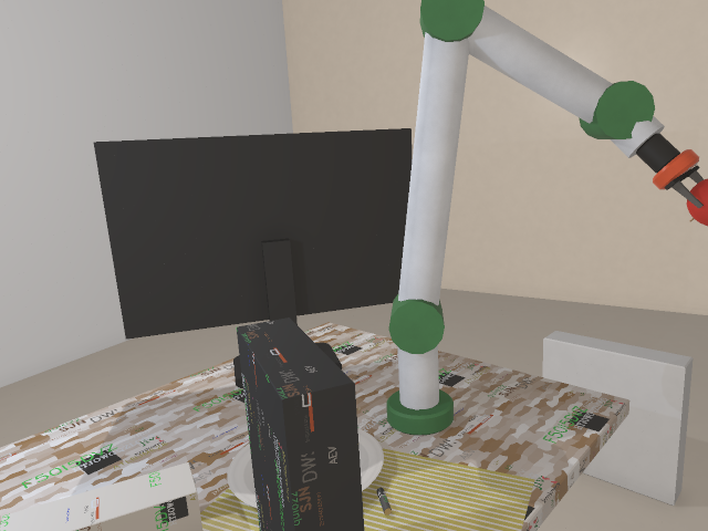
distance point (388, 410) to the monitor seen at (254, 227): 18.1 in
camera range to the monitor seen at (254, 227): 43.3 in
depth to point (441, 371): 43.2 in
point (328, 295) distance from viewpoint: 46.0 in
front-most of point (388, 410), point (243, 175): point (388, 410)
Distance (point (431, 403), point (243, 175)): 22.3 in
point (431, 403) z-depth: 34.6 in
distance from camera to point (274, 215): 43.5 in
